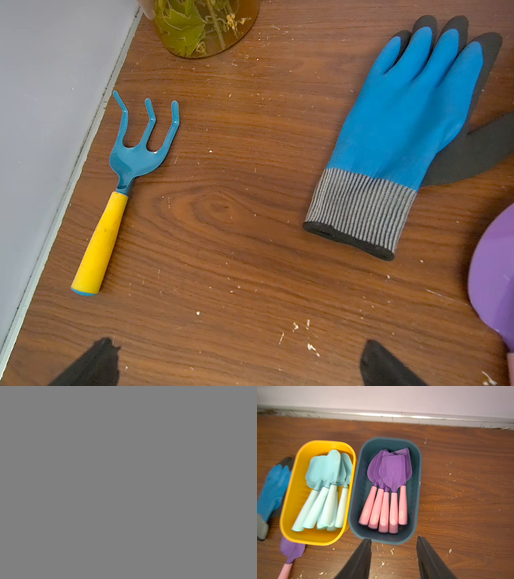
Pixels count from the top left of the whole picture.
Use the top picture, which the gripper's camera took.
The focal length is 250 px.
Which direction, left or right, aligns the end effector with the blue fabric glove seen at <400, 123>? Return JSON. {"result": "right"}
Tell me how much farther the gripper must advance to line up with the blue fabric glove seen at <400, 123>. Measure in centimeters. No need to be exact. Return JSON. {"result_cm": 18}
